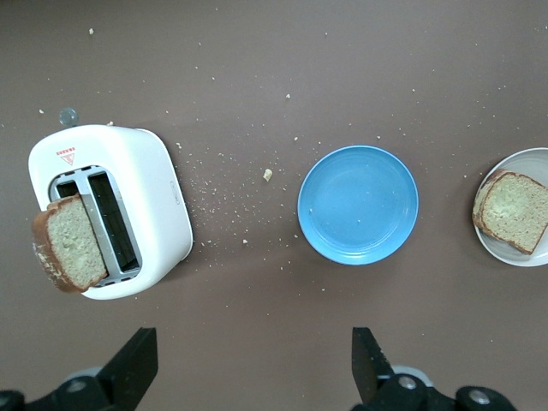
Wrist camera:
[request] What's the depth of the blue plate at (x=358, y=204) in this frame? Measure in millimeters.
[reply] 558 mm
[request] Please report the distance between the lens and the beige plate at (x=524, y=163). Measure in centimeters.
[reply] 54.5 cm
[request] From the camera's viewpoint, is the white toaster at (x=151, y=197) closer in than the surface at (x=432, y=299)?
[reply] yes
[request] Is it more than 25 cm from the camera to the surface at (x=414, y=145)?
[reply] yes
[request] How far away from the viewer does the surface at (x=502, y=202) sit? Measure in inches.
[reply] 20.7 in
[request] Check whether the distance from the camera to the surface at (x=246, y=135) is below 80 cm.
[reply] yes
